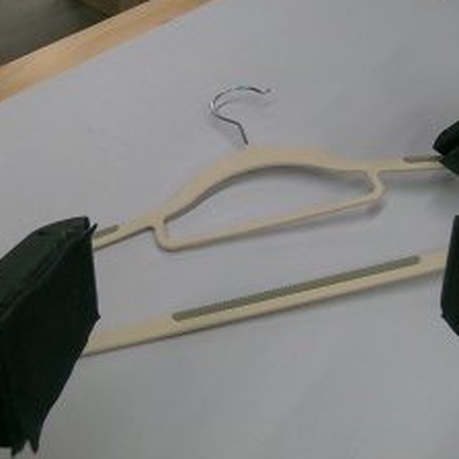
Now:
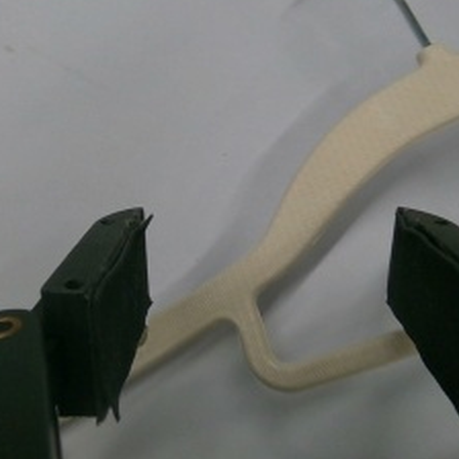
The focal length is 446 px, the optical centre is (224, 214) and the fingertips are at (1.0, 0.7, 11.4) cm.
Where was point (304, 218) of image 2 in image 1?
[188, 194]
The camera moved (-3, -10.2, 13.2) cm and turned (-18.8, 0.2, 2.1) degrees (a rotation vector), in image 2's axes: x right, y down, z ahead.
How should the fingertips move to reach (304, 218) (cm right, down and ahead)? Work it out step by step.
Same point in image 1: (188, 194)
Lens distortion: small
Without the rotation = (188, 194) rotated by (18.8, -0.2, -2.1) degrees = (180, 41)
Disparity in y = 41 - 218 = -177 px
Pixels from centre = 41 - 214 = -173 px
Depth = (focal length · move down - pixels from centre · move ahead) / disparity = (446 · (-10.2) - (-173) · 13.2) / (-177) = (-4549.2 - (-2283.6)) / (-177) = -2265.6 / (-177) = 12.8 cm
Right of the camera = (x - centre x) · depth / focal length = (304 - 224) · 12.8 / 446 = 2.3 cm
Down from the camera = (y - centre y) · depth / focal length = (218 - 214) · 12.8 / 446 = 0.1 cm
Offset = (right, down, depth) - fingertips = (2.3, 0.1, 12.8) - (1.0, 0.7, 11.4) = (1.3, -0.6, 1.4) cm
Between the fingers? no
